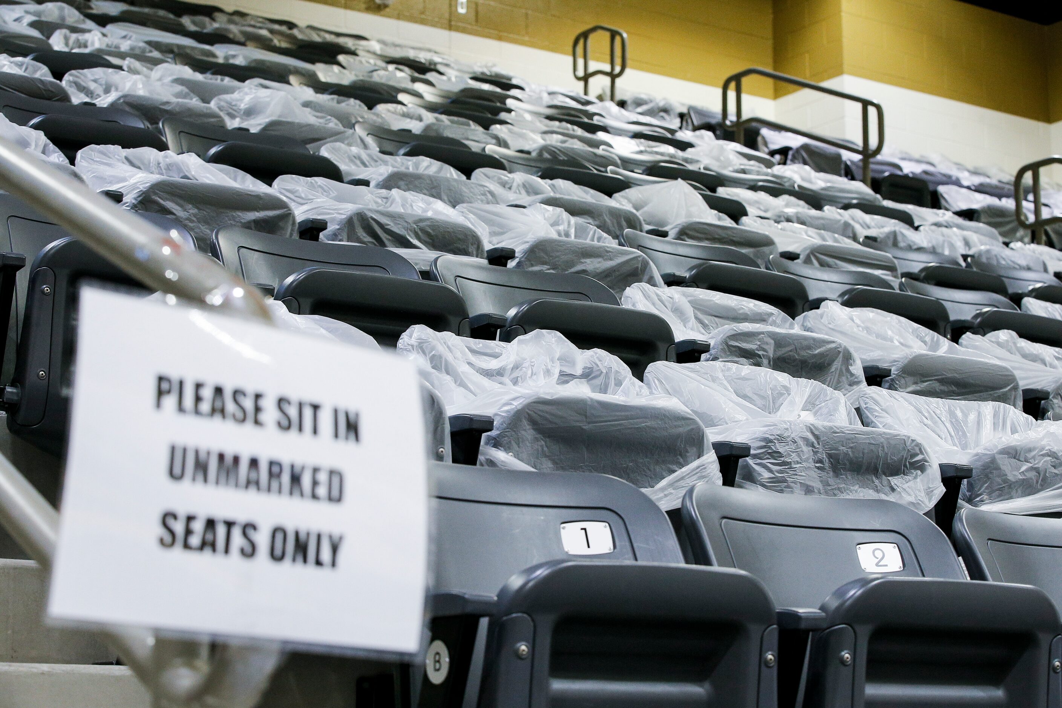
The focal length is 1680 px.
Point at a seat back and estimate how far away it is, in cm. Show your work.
Position in the image: (811, 540)
Edges: (682, 526), (956, 557)
Apparent size = √((956 − 682)² + (557 − 526)²) = 276 px
Physical size ≈ 42.3 cm
Distance = focal length × physical size ÷ apparent size = 1680 × 42.3 ÷ 276 = 257.5 cm
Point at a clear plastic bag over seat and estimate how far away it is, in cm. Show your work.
Position in the image: (559, 405)
Edges: (397, 347), (701, 455)
Apparent size = √((701 − 397)² + (455 − 347)²) = 323 px
Physical size ≈ 52.7 cm
Distance = focal length × physical size ÷ apparent size = 1680 × 52.7 ÷ 323 = 274.1 cm
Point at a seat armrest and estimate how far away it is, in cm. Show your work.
Position in the image: (949, 494)
Edges: (944, 534), (957, 465)
Apparent size = √((957 − 944)² + (534 − 465)²) = 70 px
Physical size ≈ 12.8 cm
Distance = focal length × physical size ÷ apparent size = 1680 × 12.8 ÷ 70 = 307.2 cm
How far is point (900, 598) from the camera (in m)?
2.256
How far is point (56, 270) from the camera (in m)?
2.636
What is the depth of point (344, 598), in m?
1.365
